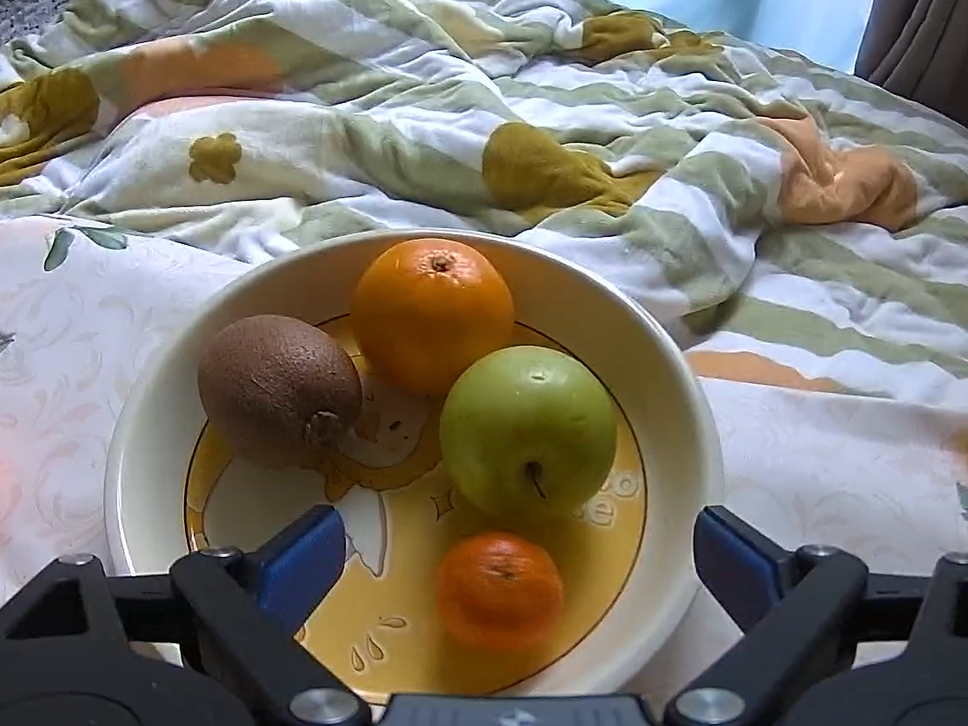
Which has the narrower real-world width, the small mandarin seen at (500, 592) or the green apple seen at (527, 430)?
the small mandarin
Picture-wise, is the green apple seen at (527, 430) up or down from the small mandarin seen at (500, 592)?
up
To reach the kiwi seen at (278, 389), does the green apple seen at (527, 430) need to go left or right, judging by the image?
left
What 3D move in camera directions (left/right, up/down, forward/back) takes the cream bowl seen at (691, 382) to the position of the green apple seen at (527, 430)?
left by 5.6 cm; down by 1.2 cm; back by 3.2 cm
The small mandarin seen at (500, 592) remains still. In the picture, must the kiwi seen at (278, 389) travel down or up to get to it?
down
in this photo, which way does the small mandarin seen at (500, 592) have to slide to end up at the cream bowl seen at (691, 382): right or left?
right
